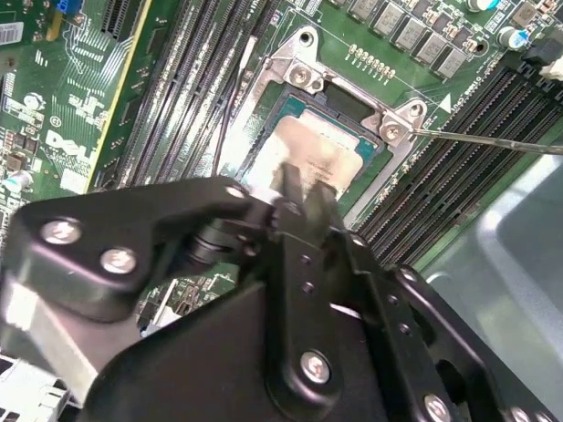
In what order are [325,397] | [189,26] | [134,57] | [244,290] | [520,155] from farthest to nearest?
1. [520,155]
2. [189,26]
3. [134,57]
4. [244,290]
5. [325,397]

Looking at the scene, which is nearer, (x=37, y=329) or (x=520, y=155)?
(x=37, y=329)

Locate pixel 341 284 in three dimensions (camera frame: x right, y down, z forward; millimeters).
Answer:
(18, 23, 111)

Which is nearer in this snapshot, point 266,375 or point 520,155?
point 266,375

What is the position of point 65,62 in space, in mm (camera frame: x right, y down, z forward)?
(-93, -64, 152)

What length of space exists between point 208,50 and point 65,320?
120 mm

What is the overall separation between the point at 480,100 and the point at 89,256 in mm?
155

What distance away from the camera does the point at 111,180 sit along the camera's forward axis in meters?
0.171

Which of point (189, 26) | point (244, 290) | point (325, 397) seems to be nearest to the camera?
point (325, 397)

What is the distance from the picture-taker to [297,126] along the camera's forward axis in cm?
15.6

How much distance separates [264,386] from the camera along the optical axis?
0.063 m

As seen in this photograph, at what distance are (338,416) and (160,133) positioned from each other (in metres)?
0.140

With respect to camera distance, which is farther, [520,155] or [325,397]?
[520,155]

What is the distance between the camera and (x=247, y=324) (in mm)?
75

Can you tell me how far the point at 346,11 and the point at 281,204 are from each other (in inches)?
3.17

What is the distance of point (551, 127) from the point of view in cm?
15.8

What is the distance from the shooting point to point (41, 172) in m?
0.180

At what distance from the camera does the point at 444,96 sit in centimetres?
15.4

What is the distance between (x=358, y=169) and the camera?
0.543 feet

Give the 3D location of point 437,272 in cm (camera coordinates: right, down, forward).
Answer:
(8.4, 3.3, 19.4)

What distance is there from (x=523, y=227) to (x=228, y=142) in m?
0.139

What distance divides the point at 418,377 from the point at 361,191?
113 millimetres

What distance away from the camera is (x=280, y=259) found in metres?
0.091
